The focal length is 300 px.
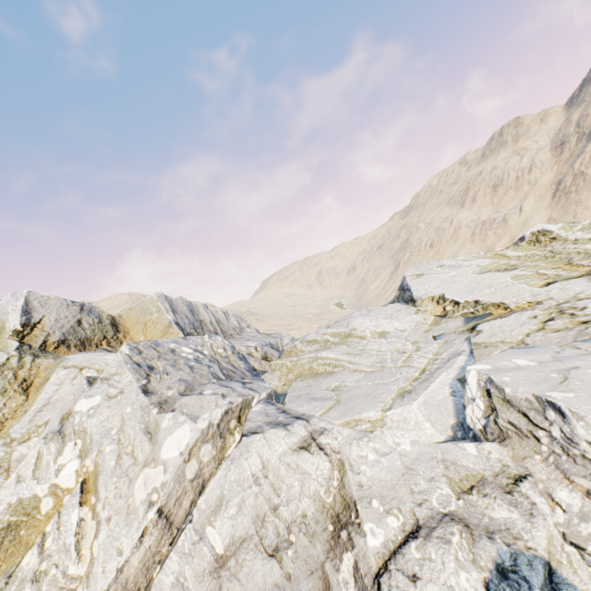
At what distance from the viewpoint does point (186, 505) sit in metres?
6.36

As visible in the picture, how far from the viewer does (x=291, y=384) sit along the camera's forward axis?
44.1 ft

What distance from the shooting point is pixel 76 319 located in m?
15.9

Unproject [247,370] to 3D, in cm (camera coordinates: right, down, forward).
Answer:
(-223, 345, 1356)

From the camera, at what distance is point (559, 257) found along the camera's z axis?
1108 centimetres

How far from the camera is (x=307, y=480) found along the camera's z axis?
5.11 meters

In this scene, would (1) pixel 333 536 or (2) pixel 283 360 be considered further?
(2) pixel 283 360

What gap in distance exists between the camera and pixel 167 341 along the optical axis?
11.8m

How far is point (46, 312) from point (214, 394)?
12.7 meters

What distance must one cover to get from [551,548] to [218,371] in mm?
9302

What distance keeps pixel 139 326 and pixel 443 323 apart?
661 inches

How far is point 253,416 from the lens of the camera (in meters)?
6.56

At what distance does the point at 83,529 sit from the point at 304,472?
4.55 m

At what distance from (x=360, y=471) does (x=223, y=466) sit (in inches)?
103

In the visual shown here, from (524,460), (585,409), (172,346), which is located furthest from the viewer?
(172,346)

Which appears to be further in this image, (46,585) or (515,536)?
(46,585)

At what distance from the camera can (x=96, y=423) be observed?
7.27 m

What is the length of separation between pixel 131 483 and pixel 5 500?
2810 millimetres

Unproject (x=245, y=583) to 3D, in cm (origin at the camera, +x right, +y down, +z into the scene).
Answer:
(-77, 443, 455)

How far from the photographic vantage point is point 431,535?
399 cm

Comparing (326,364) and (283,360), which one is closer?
(326,364)

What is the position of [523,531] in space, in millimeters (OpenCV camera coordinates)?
(2959, 3067, 3842)

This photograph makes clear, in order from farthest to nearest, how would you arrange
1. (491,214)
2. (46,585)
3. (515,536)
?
1. (491,214)
2. (46,585)
3. (515,536)
